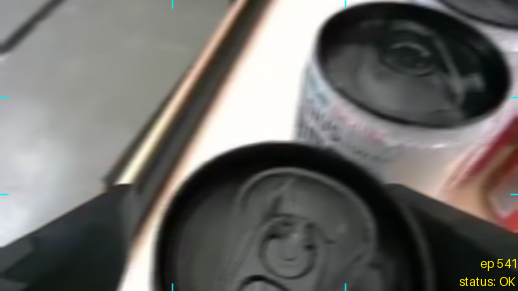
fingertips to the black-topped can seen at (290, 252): 28 millimeters
